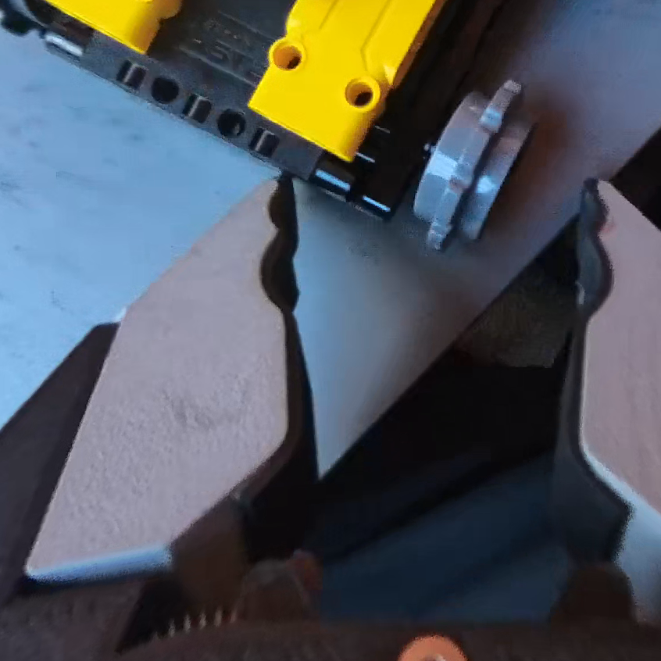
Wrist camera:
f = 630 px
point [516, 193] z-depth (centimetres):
14.8
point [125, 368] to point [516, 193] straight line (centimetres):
10.1
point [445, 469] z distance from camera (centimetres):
27.3
